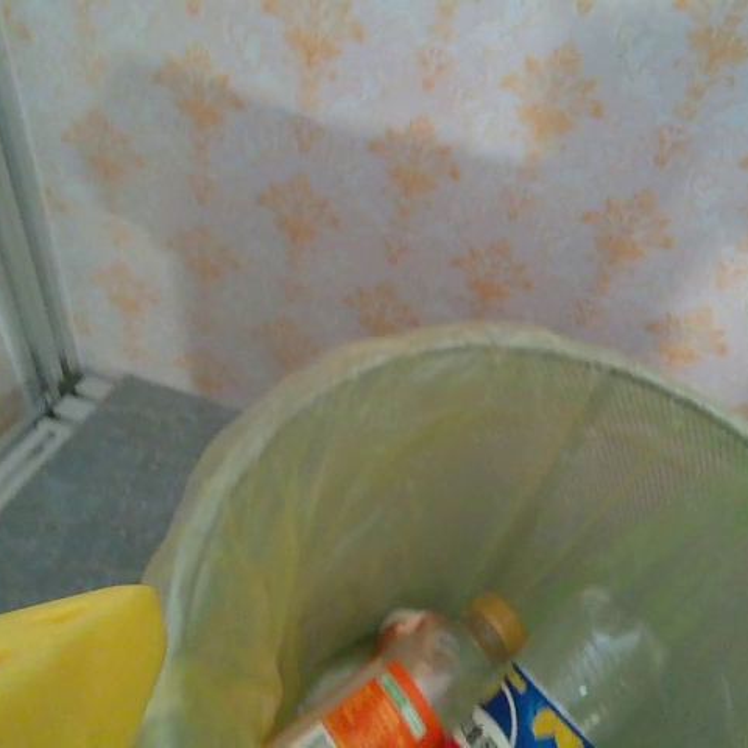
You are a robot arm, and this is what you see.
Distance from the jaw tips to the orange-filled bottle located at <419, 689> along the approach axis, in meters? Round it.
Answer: 0.15
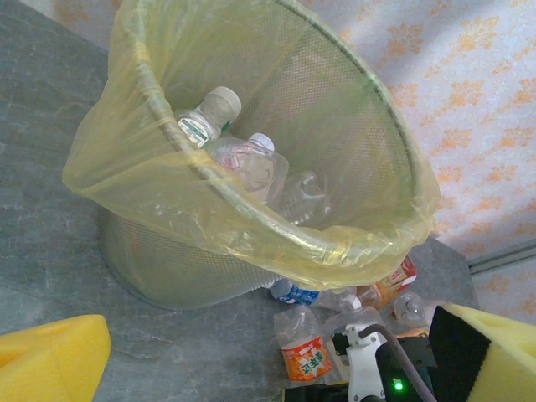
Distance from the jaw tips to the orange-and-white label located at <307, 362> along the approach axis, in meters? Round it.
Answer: 0.22
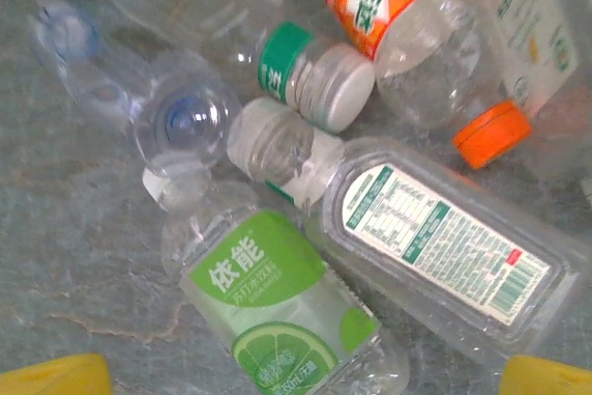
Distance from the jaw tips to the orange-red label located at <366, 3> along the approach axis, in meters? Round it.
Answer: 0.14
